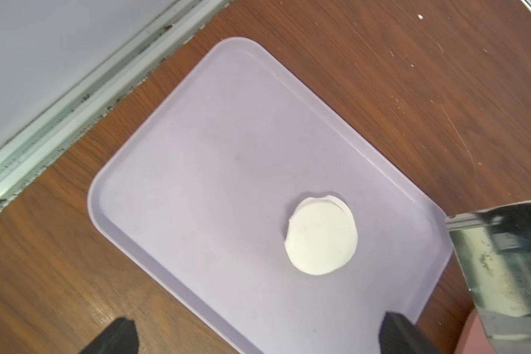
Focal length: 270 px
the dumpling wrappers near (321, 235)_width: 7.6 cm
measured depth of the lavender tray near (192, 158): 27.0 cm
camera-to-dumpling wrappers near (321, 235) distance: 27.1 cm
